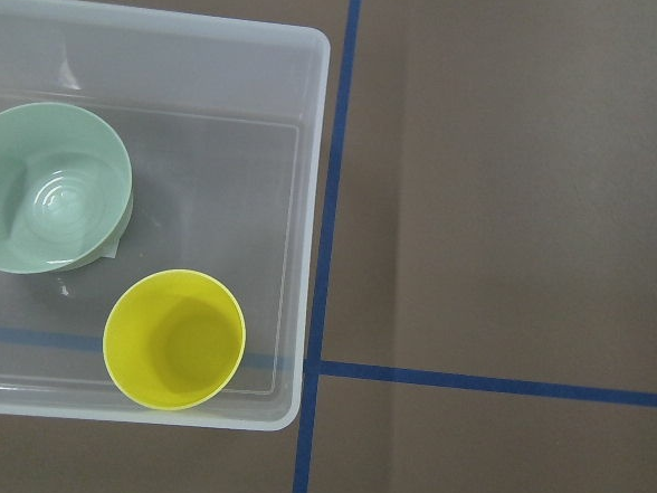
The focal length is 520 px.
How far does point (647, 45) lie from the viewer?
468 millimetres

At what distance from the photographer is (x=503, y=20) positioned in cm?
46.2

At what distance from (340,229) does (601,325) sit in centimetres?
21.4

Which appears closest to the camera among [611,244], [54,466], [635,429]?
[54,466]

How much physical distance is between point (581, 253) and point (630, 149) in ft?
0.356

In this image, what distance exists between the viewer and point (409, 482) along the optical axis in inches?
14.00

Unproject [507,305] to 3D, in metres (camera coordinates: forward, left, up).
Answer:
(0.394, -0.136, -0.045)

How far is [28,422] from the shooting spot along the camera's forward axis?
1.138 feet

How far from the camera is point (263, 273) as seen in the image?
38.6 centimetres

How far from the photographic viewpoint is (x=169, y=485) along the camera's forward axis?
344 mm

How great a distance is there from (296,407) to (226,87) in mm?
240

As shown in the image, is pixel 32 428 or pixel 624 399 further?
pixel 624 399

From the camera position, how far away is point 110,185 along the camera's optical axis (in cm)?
39.1

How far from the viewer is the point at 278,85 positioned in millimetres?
377

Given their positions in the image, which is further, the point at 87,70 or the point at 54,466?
the point at 87,70

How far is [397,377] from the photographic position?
0.373m

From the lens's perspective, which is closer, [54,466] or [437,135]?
[54,466]

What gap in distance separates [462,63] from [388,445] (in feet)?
1.041

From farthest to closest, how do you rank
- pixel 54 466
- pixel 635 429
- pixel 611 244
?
pixel 611 244 → pixel 635 429 → pixel 54 466

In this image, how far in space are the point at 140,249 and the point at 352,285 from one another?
159mm

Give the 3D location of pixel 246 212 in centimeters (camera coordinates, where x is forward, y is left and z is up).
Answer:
(39.7, 6.3, 2.6)

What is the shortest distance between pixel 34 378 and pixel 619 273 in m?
0.439

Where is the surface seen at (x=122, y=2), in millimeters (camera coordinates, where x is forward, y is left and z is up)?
(438, 174, 205)
